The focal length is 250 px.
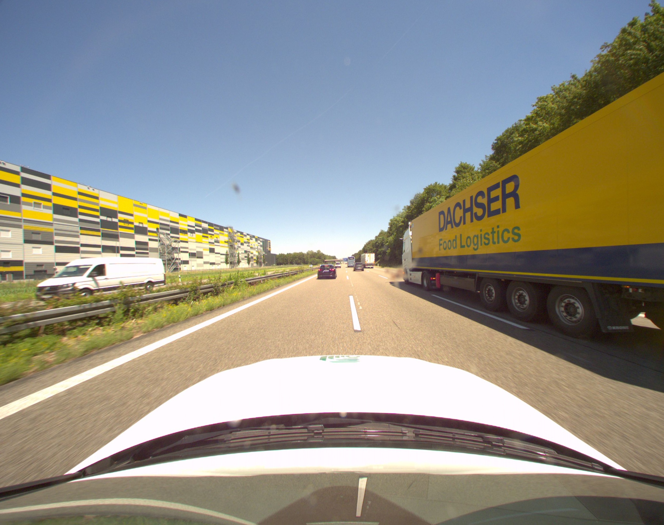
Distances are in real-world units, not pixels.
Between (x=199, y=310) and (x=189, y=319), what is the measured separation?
1.03 metres

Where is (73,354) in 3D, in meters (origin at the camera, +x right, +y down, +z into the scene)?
(-4.52, 1.58, 4.27)

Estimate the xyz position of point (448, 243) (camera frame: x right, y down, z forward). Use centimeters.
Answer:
(453, -70, 1001)

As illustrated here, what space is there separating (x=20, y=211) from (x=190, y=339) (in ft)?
309

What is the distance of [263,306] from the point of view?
9.03 metres

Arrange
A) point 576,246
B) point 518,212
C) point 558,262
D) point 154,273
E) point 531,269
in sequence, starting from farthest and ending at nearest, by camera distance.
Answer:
1. point 154,273
2. point 518,212
3. point 531,269
4. point 558,262
5. point 576,246

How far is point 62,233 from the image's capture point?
6987 centimetres

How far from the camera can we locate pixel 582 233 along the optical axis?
446cm

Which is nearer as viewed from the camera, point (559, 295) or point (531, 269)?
point (559, 295)

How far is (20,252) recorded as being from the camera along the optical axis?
60.5 metres

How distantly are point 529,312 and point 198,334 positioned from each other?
25.2 ft

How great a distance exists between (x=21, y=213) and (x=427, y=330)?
97934mm

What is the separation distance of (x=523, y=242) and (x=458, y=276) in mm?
3665

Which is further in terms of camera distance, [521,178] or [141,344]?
[521,178]

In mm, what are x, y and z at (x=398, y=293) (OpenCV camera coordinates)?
(2998, 1534, 11963)

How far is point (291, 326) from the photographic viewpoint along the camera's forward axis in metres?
6.08

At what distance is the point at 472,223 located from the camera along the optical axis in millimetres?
8180

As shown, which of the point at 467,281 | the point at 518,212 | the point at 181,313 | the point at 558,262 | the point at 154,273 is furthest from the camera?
the point at 154,273

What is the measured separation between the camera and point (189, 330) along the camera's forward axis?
19.0ft

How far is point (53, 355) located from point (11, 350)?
0.71 m

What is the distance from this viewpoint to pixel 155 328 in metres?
6.07

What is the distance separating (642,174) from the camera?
3564mm
